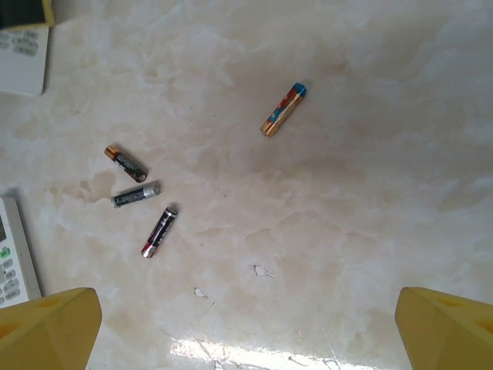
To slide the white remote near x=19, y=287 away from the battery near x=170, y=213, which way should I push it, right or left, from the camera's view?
left
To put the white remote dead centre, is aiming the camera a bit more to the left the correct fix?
yes
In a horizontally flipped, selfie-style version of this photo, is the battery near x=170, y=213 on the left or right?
right
